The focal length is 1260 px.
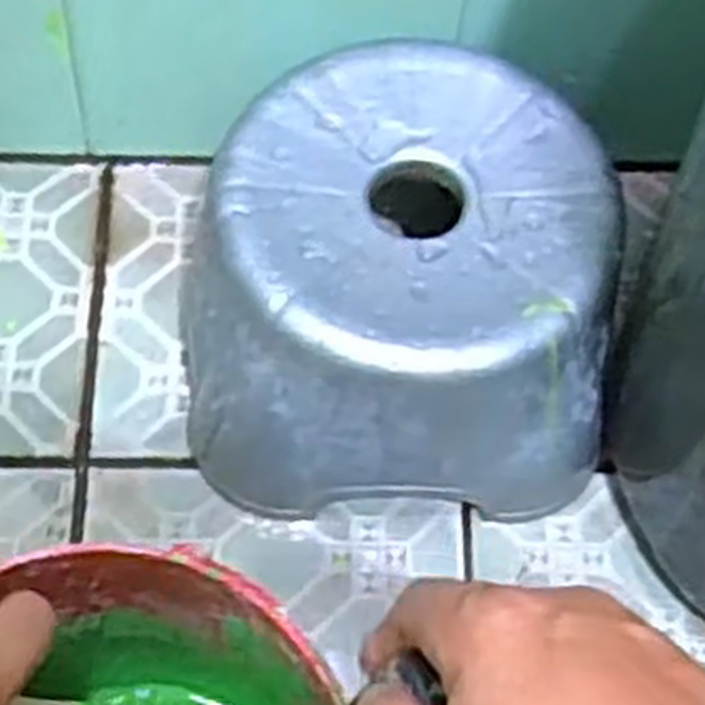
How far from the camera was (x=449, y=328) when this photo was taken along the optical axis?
1.834ft

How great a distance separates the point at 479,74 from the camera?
2.112 feet

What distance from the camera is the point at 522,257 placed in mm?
585

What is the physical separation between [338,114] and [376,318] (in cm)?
11.6

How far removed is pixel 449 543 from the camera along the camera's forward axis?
2.124 ft

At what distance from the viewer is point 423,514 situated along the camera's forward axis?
65.8cm

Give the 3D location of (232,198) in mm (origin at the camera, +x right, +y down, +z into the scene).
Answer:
(-55, -70, 590)

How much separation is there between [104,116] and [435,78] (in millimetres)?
199

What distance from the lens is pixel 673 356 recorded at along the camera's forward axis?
57.3 centimetres

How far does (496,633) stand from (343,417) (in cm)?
30.1

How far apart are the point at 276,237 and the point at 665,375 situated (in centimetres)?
18.9

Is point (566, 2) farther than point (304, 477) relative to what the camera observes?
Yes

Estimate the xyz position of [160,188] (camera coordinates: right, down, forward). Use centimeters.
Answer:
(-11.4, -9.6, 76.0)

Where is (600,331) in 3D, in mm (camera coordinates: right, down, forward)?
(115, -9, 602)

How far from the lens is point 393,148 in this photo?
62.0cm

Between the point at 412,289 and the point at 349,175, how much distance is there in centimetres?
7.0

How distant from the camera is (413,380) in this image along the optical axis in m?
0.553

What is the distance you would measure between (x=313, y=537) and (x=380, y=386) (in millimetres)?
121

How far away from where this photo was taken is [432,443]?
0.589m
